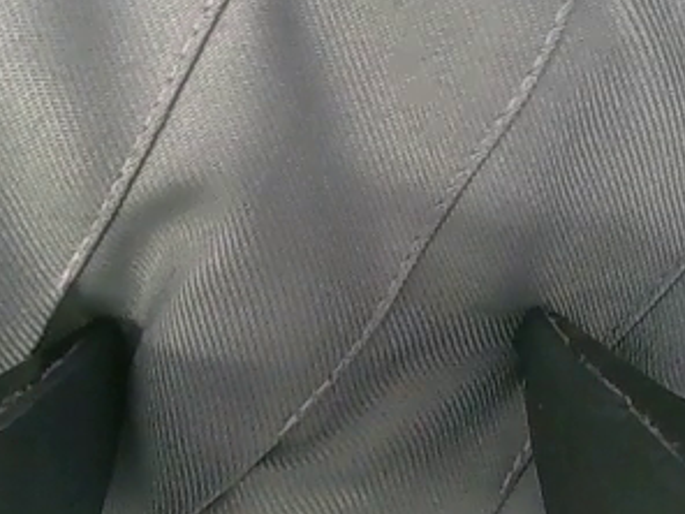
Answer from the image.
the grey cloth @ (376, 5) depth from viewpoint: 132 millimeters
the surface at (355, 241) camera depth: 142 millimeters
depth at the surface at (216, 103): 133 millimeters
